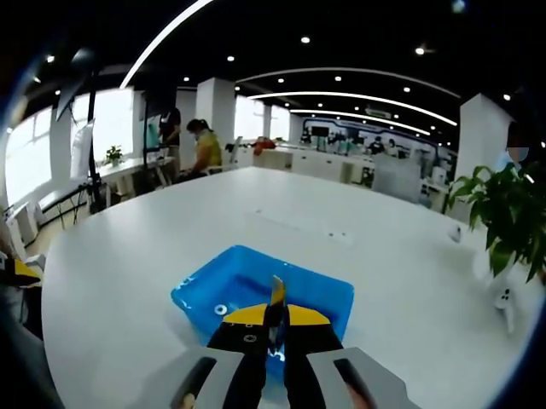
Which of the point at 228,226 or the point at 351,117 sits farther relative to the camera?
the point at 351,117

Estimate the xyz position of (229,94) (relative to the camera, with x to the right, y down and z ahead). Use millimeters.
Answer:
(-1108, -2942, 3479)

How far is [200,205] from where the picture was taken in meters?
0.50

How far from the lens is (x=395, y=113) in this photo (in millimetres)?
3805

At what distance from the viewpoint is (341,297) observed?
0.618 ft

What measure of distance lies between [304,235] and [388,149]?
17.232ft

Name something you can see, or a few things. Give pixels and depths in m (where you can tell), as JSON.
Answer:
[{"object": "container", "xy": [247, 285], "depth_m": 0.240}, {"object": "plant", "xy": [502, 214]}]

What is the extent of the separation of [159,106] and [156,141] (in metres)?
0.35

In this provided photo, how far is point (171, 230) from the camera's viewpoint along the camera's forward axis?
36.5cm

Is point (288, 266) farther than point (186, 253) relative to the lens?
No

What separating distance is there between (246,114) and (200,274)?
18.648 ft

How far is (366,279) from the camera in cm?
26.4

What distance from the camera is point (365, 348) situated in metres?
0.15

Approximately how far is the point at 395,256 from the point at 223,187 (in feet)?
2.04

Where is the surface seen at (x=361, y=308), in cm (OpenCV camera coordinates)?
(11.9, 12.6, 21.0)

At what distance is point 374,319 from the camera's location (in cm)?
19.0

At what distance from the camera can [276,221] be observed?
17.28 inches
